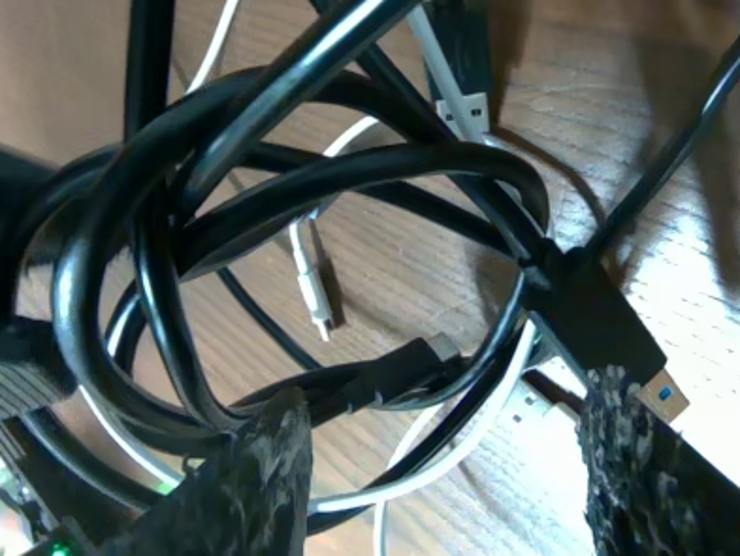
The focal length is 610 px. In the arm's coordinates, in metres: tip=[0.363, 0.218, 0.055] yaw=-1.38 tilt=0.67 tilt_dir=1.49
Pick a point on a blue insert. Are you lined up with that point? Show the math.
Blue insert: pixel (669, 392)
Going straight down, the gripper lands at: (545, 358)
Offset right in the image ≈ 0.019 m
Offset up in the image ≈ -0.012 m
Image right, in the arm's axes = (cos(yaw), sin(yaw)) = (cos(-1.38), sin(-1.38)) = (0.190, -0.982)
Image up, in the arm's axes = (-sin(yaw), cos(yaw)) = (0.982, 0.190)
Move = offset right × image right + offset up × image up = 0.019 × (0.190, -0.982) + (-0.012) × (0.982, 0.190) = (-0.008, -0.021) m
New position = tip + move = (0.363, 0.218) + (-0.008, -0.021) = (0.355, 0.197) m
Distance to move = √((-0.008)² + (-0.021)²) = 0.022 m
Lined up (within 0.02 m)? 0.022 ≥ 0.02, so no
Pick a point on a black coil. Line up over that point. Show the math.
Black coil: pixel (211, 170)
Going straight down, the gripper lands at: (545, 358)
Offset right in the image ≈ -0.023 m
Offset up in the image ≈ 0.044 m
Image right, in the arm's axes = (cos(yaw), sin(yaw)) = (cos(-1.38), sin(-1.38)) = (0.190, -0.982)
Image up, in the arm's axes = (-sin(yaw), cos(yaw)) = (0.982, 0.190)
Move = offset right × image right + offset up × image up = -0.023 × (0.190, -0.982) + 0.044 × (0.982, 0.190) = (0.039, 0.031) m
New position = tip + move = (0.363, 0.218) + (0.039, 0.031) = (0.402, 0.249) m
Distance to move = √(0.039² + 0.031²) = 0.050 m
Lined up to begin with (within 0.02 m)? 0.050 ≥ 0.02, so no
